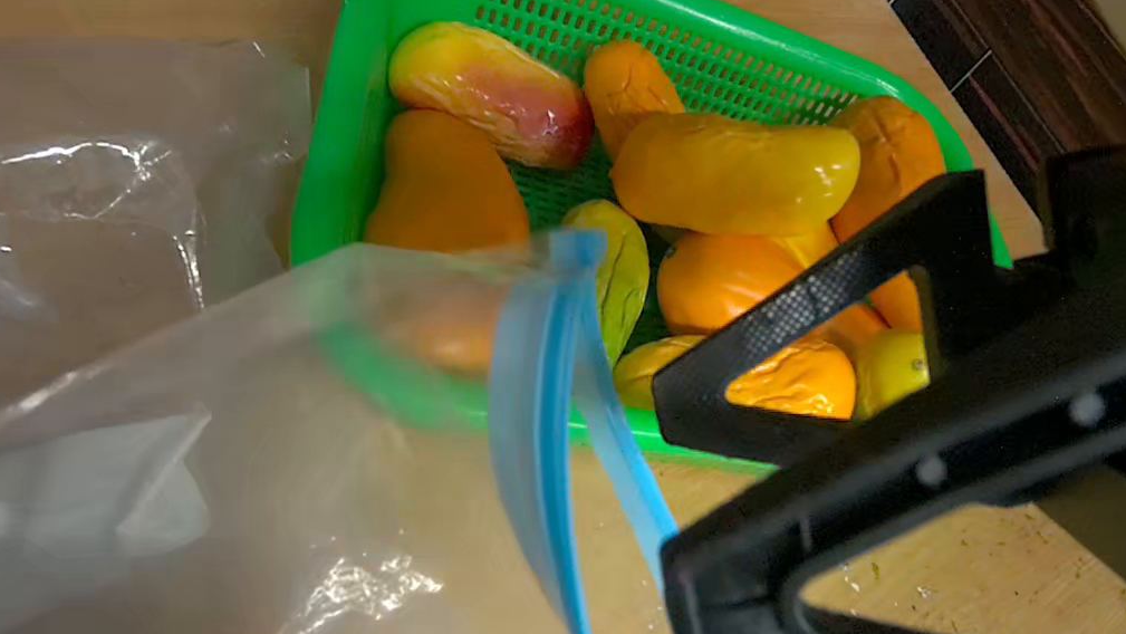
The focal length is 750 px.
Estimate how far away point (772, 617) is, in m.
0.09
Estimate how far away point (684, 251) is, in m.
0.38
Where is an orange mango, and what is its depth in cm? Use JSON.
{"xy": [451, 204], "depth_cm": 31.6}
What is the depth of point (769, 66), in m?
0.46
